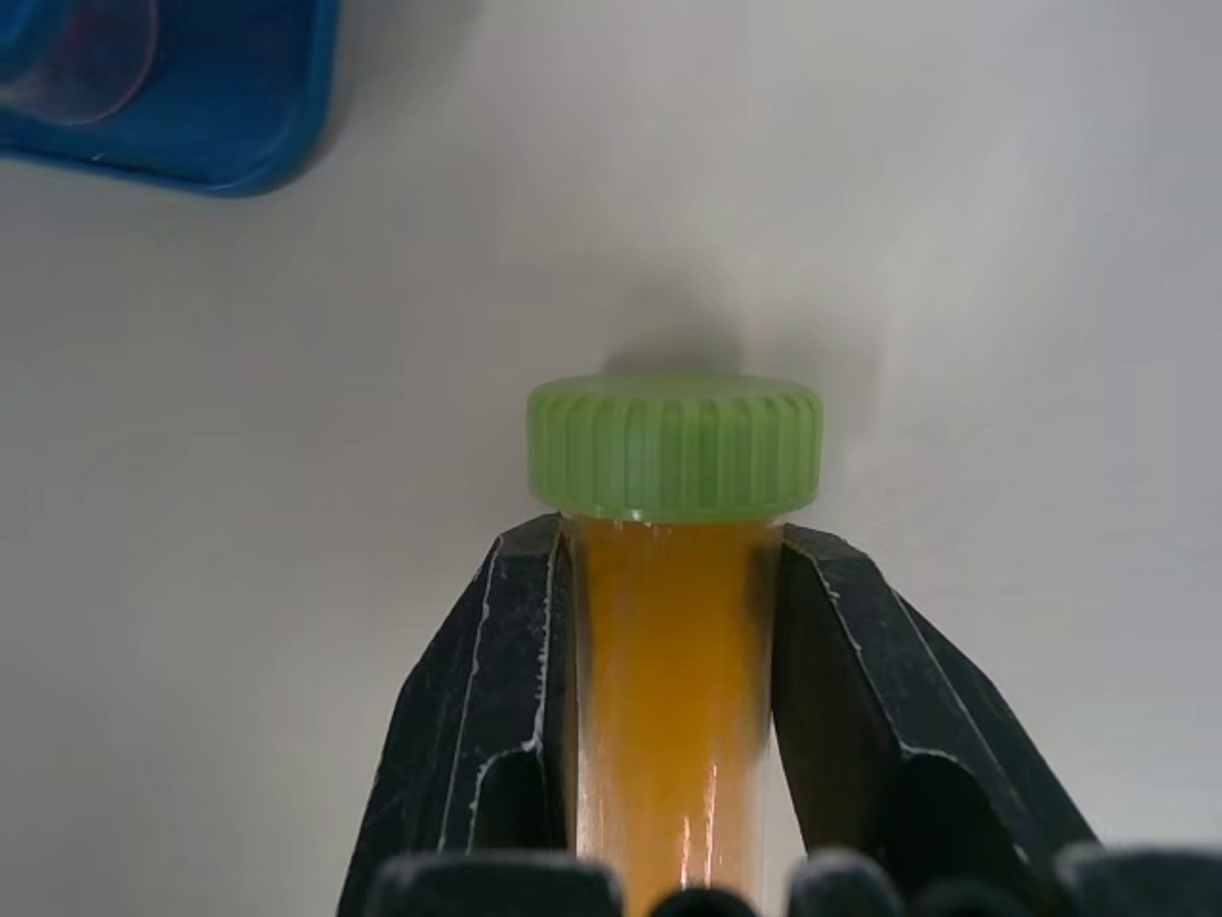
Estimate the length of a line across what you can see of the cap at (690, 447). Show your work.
True size ≈ 3.3 cm
Opposite edges: (527, 447), (821, 447)
Size in pixels = 821 - 527 = 294 px
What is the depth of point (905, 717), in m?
0.061
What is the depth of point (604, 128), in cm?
10.9
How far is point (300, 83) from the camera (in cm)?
10.7
